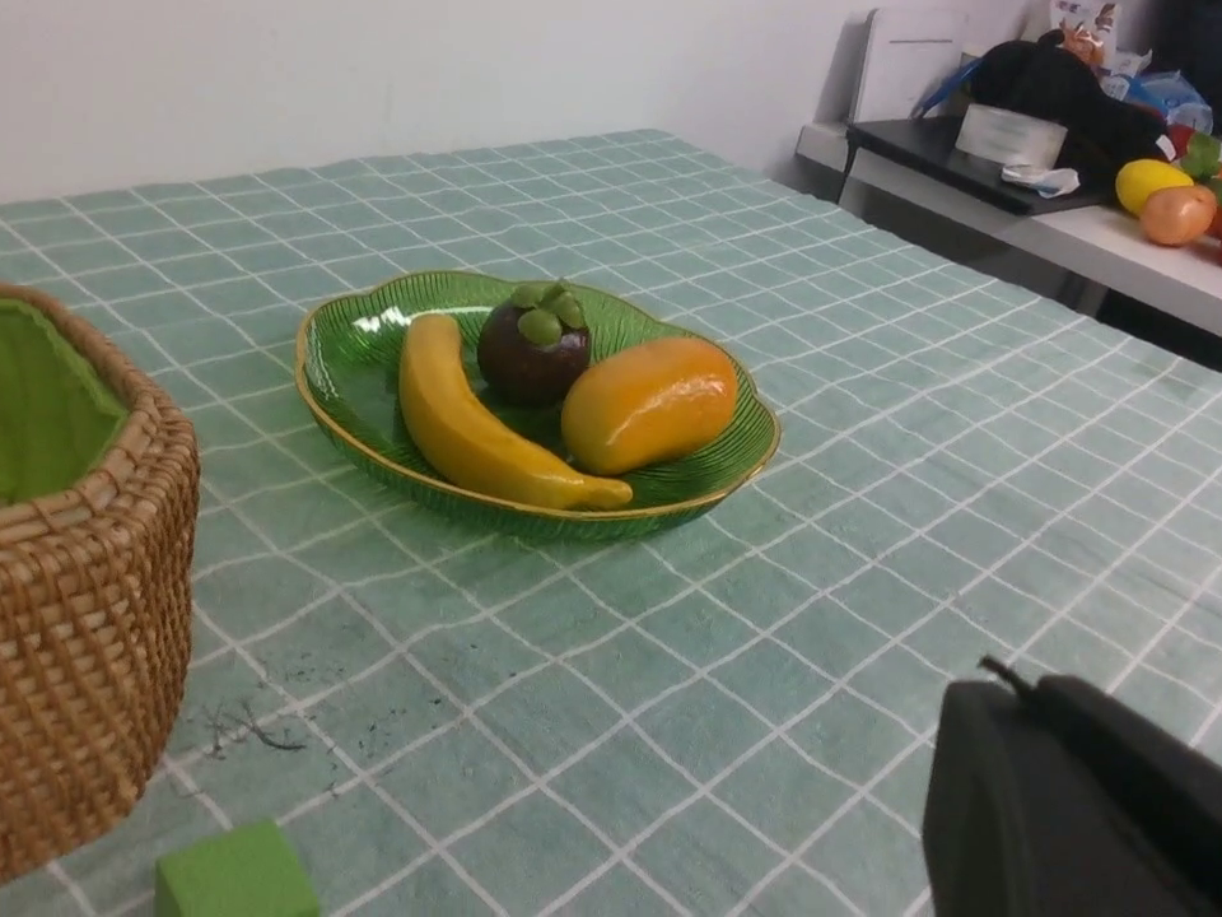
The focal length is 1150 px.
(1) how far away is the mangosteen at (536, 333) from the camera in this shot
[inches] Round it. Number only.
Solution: 24
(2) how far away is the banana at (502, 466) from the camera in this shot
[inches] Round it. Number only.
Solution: 21
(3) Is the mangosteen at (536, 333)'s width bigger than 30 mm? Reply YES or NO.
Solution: YES
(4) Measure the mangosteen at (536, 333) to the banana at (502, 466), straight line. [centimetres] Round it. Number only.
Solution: 11
